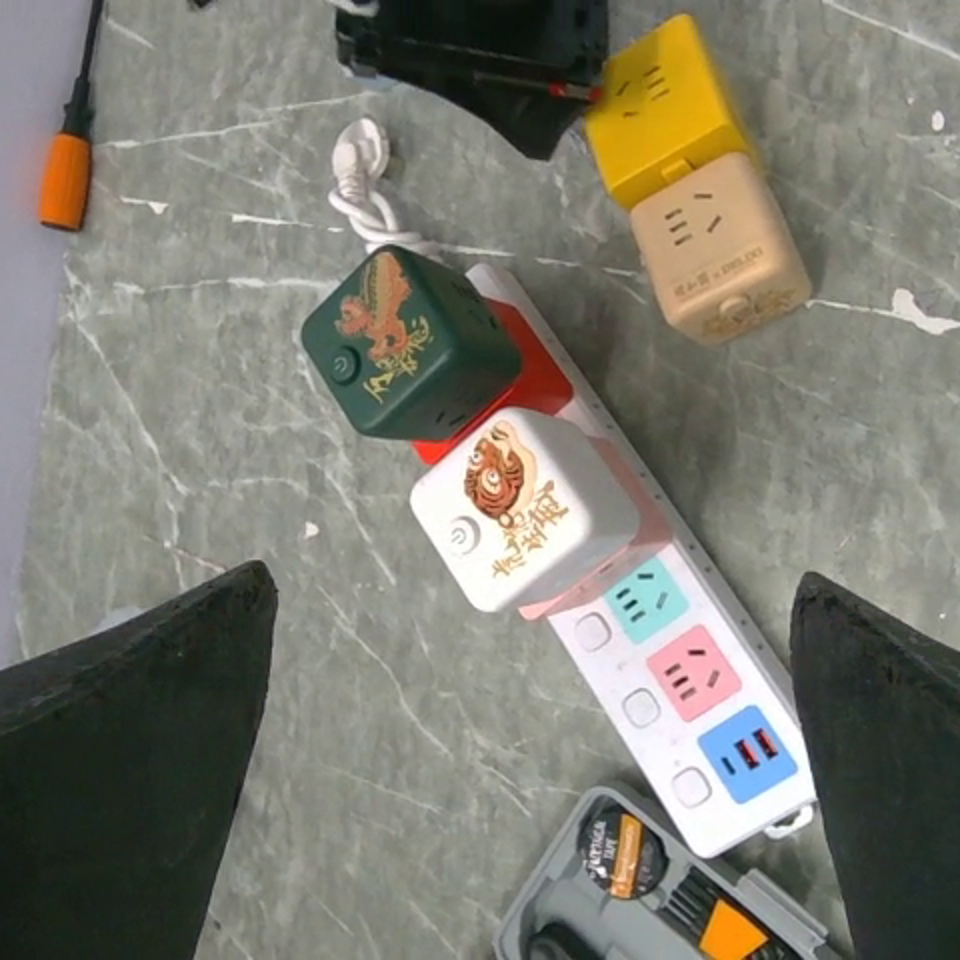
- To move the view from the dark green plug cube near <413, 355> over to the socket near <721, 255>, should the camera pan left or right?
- right
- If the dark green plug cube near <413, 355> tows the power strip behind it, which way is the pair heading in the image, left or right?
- left
